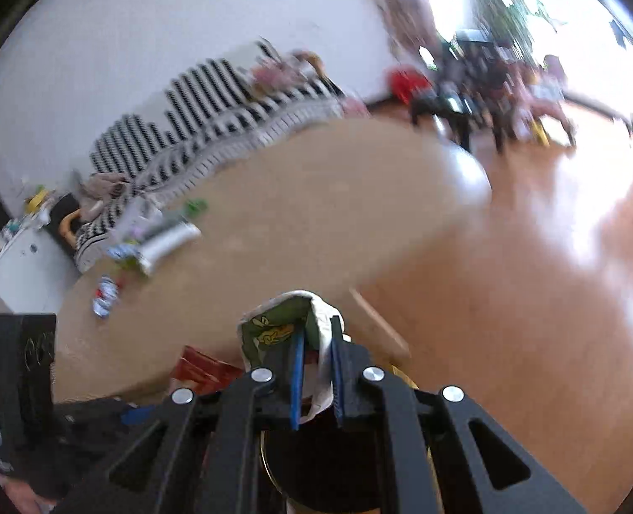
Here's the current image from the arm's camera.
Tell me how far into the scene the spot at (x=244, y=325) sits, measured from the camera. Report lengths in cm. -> It's about 13.8 cm away.
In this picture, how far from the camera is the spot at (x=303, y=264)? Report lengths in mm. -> Looks like 250 mm.
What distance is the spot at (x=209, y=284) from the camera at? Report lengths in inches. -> Depth: 11.2 in.
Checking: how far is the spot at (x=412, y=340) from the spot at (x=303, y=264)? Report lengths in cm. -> roughly 49.2 cm
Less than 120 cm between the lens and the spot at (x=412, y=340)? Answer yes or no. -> yes
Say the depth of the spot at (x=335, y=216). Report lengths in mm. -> About 286 mm.
